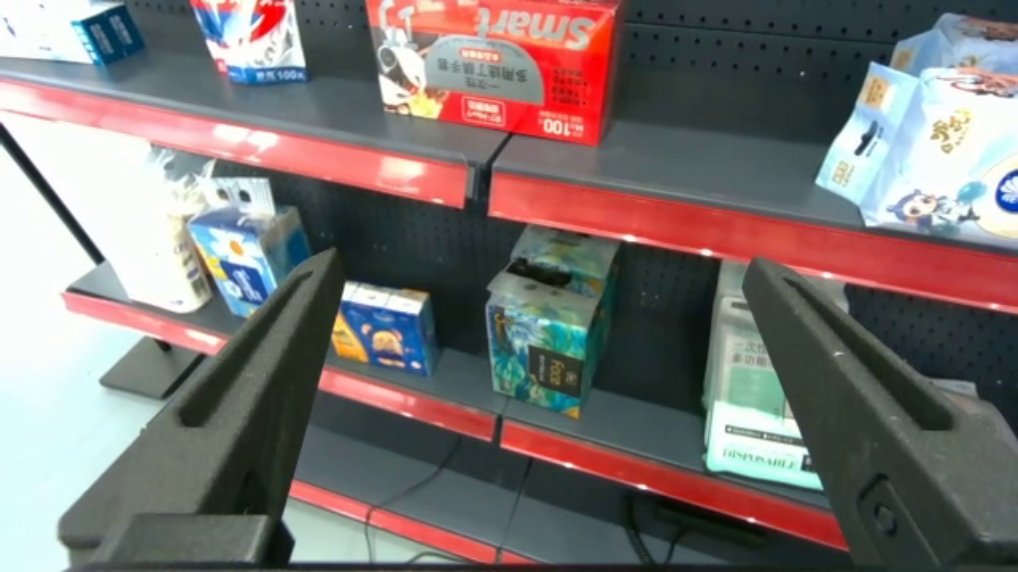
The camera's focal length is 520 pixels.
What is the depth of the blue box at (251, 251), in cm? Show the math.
True size: about 14.5 cm
Endpoints: (212, 271), (301, 226)
Apparent size = sqrt((301 - 212)^2 + (271 - 226)^2) = 100 px
Distance = focal length * true size / apparent size = 520 * 14.5 / 100 = 75.4 cm
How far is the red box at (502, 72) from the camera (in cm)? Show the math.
True size: about 22.9 cm
Endpoints: (380, 72), (613, 72)
Apparent size = 613 - 380 = 233 px
Distance = focal length * true size / apparent size = 520 * 22.9 / 233 = 51.1 cm
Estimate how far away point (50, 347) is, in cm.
133.1
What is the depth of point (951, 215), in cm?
37.2
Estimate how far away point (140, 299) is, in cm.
85.4
